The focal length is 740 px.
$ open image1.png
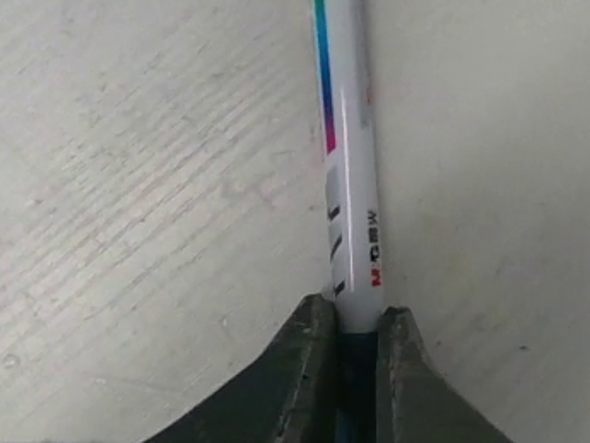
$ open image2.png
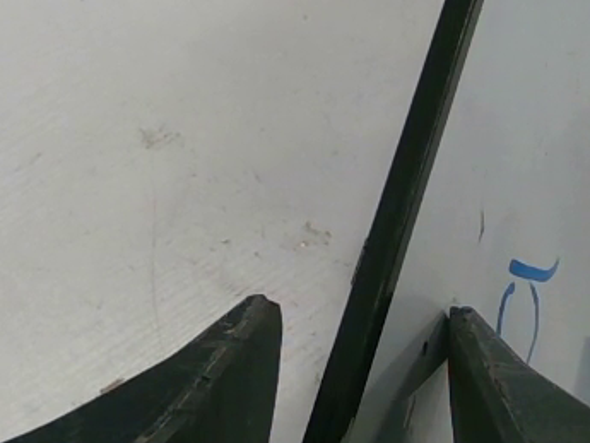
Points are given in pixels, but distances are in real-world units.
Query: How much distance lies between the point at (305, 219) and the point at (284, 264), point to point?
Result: 2.6 centimetres
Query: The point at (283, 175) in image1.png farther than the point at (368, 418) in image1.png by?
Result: 6.7 centimetres
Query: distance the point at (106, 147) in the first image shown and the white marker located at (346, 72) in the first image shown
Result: 5.1 centimetres
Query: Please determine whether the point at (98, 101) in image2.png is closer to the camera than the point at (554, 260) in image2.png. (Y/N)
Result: N
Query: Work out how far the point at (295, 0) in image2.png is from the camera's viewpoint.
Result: 43.0 centimetres
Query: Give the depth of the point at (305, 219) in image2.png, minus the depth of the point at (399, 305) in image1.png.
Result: 24.6 centimetres
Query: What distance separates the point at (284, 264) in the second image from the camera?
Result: 39.3 centimetres
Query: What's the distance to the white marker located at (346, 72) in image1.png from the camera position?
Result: 14.7 centimetres
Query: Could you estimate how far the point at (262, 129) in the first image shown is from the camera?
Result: 15.4 centimetres
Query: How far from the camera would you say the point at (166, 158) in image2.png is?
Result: 40.4 centimetres
